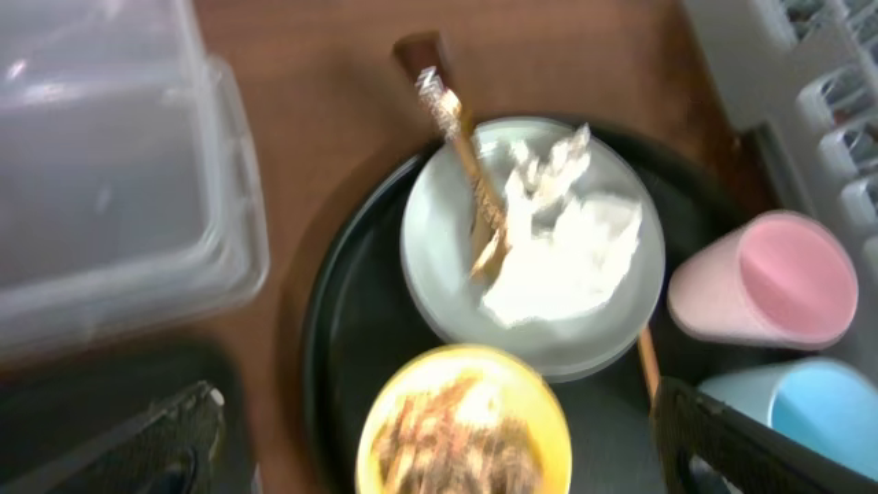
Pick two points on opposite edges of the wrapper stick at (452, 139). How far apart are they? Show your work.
Actual span: about 16.6 cm
Edges: (415, 35), (498, 269)
Span in pixels = sqrt((498 - 415)^2 + (269 - 35)^2) = 248 px
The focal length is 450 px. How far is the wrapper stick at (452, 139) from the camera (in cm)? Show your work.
Distance = focal length * actual span / span in pixels = 450 * 16.6 / 248 = 30.1 cm
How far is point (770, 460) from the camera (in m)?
0.063
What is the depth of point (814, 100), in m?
0.331
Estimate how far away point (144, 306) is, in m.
0.286
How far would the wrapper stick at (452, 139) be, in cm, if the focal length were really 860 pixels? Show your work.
Distance = focal length * actual span / span in pixels = 860 * 16.6 / 248 = 57.6 cm
